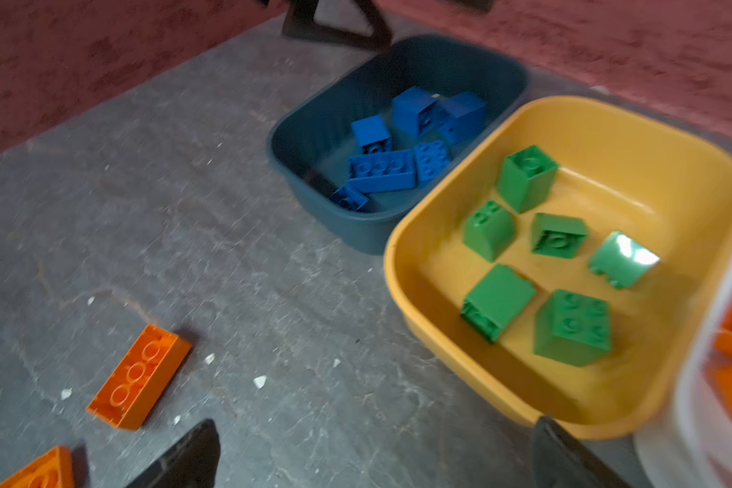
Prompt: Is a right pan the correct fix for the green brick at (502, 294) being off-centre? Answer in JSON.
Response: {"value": "yes"}

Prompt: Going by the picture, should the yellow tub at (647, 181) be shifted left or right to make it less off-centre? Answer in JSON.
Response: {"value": "left"}

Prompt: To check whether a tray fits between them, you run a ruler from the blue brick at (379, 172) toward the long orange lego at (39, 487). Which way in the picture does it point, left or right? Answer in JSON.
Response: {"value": "left"}

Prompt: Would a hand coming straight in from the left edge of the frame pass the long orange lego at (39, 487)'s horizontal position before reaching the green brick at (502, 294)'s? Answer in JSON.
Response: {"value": "yes"}

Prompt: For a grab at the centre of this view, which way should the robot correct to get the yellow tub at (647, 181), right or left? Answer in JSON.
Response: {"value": "right"}

